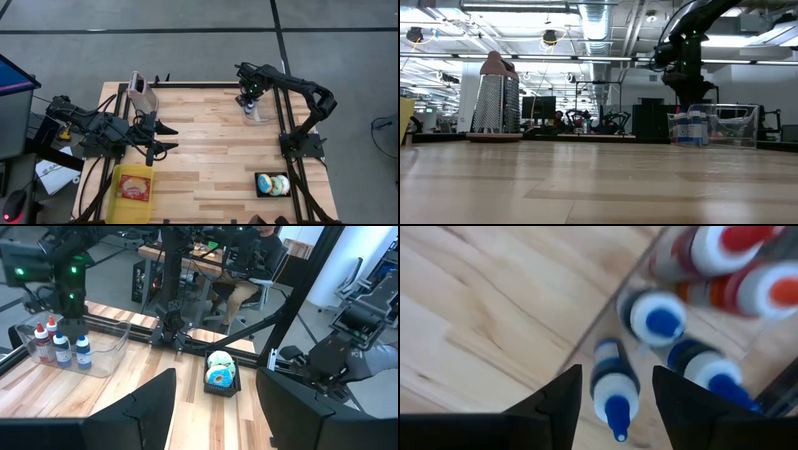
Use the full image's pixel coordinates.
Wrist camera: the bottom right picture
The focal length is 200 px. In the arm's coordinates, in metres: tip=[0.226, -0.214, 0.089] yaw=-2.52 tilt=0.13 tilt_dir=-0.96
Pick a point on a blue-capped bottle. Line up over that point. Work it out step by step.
Blue-capped bottle: pixel (615, 394)
Where the gripper would land: (615, 353)
Error right in the image ≈ -0.003 m
Error up in the image ≈ -0.014 m
Image right, in the arm's axes = (cos(yaw), sin(yaw)) = (cos(-2.52), sin(-2.52)) = (-0.813, -0.582)
Image up, in the arm's axes = (-sin(yaw), cos(yaw)) = (0.582, -0.813)
Move = error right × image right + error up × image up = -0.003 × (-0.813, -0.582) + (-0.014) × (0.582, -0.813) = (-0.006, 0.013) m
Target = tip + move = (0.226, -0.214) + (-0.006, 0.013) = (0.220, -0.201) m
Length of the move = √((-0.006)² + 0.013²) = 0.014 m
Lined up before the move (within 0.02 m)? 0.014 < 0.02, so yes
